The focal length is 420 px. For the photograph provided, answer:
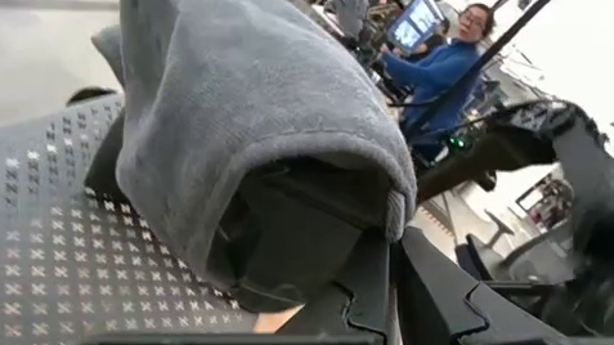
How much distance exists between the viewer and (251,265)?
133mm

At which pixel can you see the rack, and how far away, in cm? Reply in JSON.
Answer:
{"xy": [12, 225], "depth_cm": 26.0}

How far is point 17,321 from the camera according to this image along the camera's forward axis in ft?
0.733

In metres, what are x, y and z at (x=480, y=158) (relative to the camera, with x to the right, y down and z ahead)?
(0.249, -0.019, 0.574)

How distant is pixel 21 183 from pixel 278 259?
232 millimetres

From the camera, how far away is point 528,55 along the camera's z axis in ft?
15.975

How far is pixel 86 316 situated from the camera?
246 millimetres

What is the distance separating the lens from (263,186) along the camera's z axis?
0.406 feet

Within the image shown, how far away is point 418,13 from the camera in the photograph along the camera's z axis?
2.992 meters

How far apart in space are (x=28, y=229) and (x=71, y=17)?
8.834 ft

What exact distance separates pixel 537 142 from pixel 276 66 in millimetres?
467

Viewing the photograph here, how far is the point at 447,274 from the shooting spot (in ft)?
0.239

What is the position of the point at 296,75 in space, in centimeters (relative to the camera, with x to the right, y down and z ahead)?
(-0.2, -2.5, 11.0)

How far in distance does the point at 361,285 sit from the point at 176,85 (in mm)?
81

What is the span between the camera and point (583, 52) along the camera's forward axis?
15.238 ft

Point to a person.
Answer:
[444, 66]

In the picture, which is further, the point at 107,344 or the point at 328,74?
the point at 328,74

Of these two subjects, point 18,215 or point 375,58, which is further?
point 375,58

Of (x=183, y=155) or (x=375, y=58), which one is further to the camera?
(x=375, y=58)
